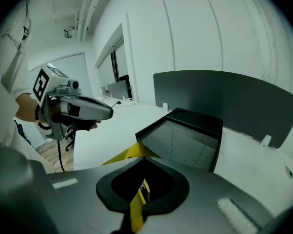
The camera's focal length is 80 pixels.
Query: hey which is further back, the box seen at (184, 138) or pixel (198, 74)
Use a full sentence.
Result: Comparing how far the box seen at (184, 138) and pixel (198, 74) are from the camera, the farther is pixel (198, 74).
Query: What's the z-distance of pixel (94, 88) from the camera? Use a full sentence.
Result: Relative to the camera, pixel (94, 88) sits at a depth of 89.8 in.
Query: Pick the farther one: pixel (197, 137) or pixel (199, 112). Use a full sentence.
Result: When pixel (197, 137) and pixel (199, 112) are compared by camera distance, the farther is pixel (199, 112).
Query: What's the z-distance of pixel (109, 55) from the camera? Use a full sentence.
Result: The distance from the camera to pixel (109, 55) is 51.7 in.
Query: How far is pixel (185, 110) from me, looking through this camera? Use a full sentence.
Result: In camera coordinates, pixel (185, 110) has a depth of 12.3 in.
Query: Tell me the distance from the viewpoint to pixel (138, 142). Use a full sentence.
Result: From the viewpoint of this photo, pixel (138, 142) is 8.8 in away.
